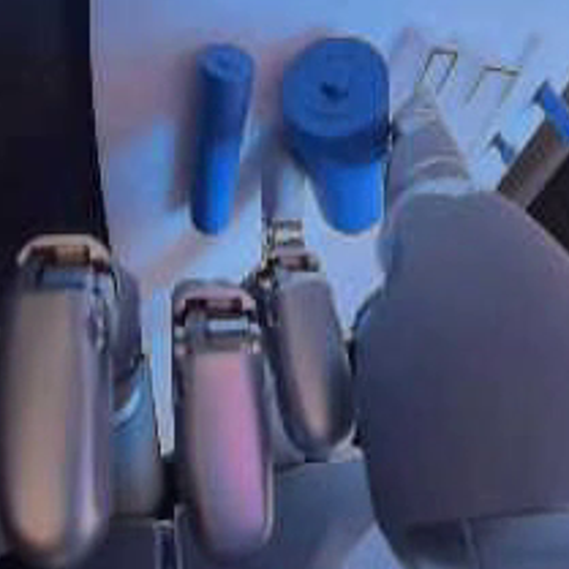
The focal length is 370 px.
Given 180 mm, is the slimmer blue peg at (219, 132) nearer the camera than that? Yes
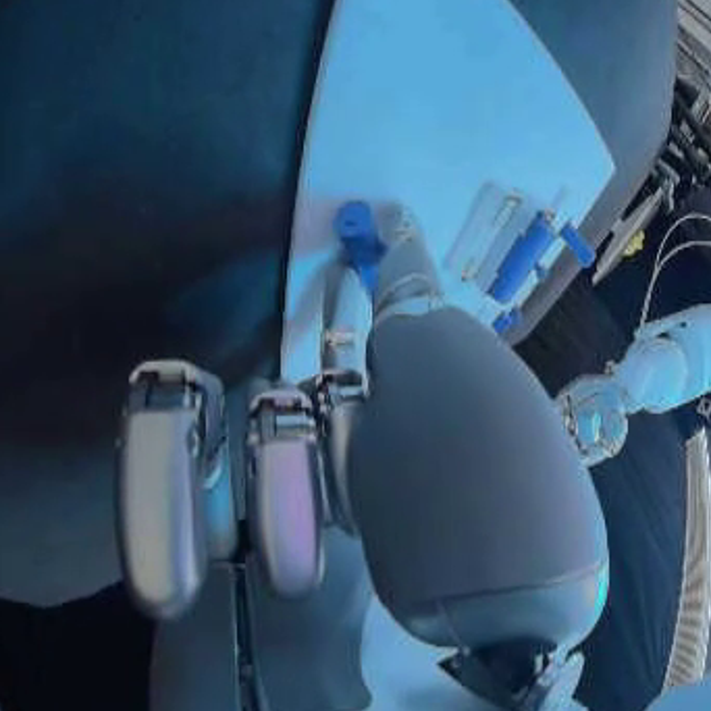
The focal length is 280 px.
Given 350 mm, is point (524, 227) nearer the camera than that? Yes
